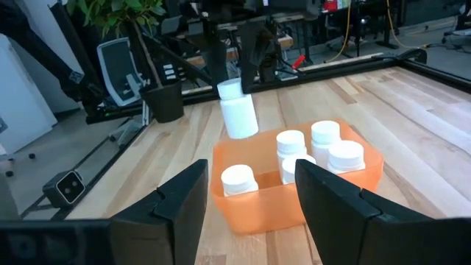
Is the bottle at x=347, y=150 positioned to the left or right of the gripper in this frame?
Right, no doubt.
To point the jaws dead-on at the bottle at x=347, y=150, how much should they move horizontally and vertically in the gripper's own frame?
The alignment correction needed for the bottle at x=347, y=150 in the end effector's frame is 112 millimetres to the right and 54 millimetres down.
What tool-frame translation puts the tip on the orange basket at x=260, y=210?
17 millimetres to the right, 112 millimetres down and 112 millimetres forward to get there.
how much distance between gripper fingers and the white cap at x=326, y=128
Close to 197 millimetres.
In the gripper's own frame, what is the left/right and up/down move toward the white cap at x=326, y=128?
To line the gripper up with the white cap at x=326, y=128 in its own frame, it should move 96 millimetres to the right and 39 millimetres down.
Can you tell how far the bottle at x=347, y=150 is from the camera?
Approximately 258 millimetres.
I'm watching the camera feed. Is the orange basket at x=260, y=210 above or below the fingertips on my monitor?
The orange basket at x=260, y=210 appears below the fingertips in the shot.
